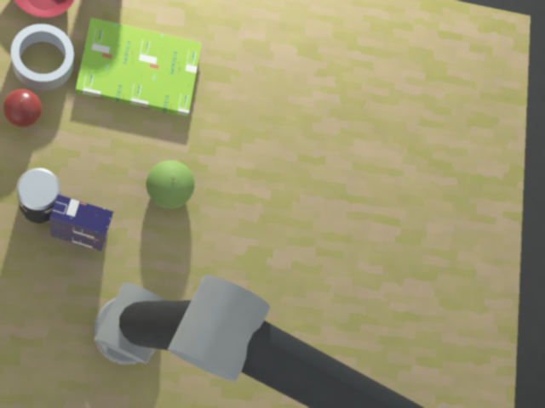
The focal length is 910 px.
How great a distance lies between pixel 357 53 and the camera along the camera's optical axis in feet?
5.599

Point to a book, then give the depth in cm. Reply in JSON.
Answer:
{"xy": [138, 67], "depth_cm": 158.2}

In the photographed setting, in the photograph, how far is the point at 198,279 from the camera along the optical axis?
155.4 centimetres

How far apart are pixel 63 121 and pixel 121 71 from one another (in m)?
0.130

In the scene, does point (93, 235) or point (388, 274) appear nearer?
point (93, 235)

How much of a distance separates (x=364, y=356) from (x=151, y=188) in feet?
1.543

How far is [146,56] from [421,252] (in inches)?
23.66

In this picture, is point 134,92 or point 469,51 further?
point 469,51

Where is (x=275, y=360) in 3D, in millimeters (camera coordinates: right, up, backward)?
(3, -176, -1026)

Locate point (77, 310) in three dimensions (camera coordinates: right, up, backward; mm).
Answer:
(-320, -175, -1499)

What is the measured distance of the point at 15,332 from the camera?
147.0cm

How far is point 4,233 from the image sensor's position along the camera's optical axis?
1.498m

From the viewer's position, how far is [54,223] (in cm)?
138.8

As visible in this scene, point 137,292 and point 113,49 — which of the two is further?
point 113,49

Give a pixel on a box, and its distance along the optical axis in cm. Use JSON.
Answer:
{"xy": [80, 223], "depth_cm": 136.4}

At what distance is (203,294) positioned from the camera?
3.341 ft

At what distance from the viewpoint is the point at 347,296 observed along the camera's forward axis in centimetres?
160.6

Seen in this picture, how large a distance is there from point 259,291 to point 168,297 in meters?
0.157

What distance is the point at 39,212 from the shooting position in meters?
1.424
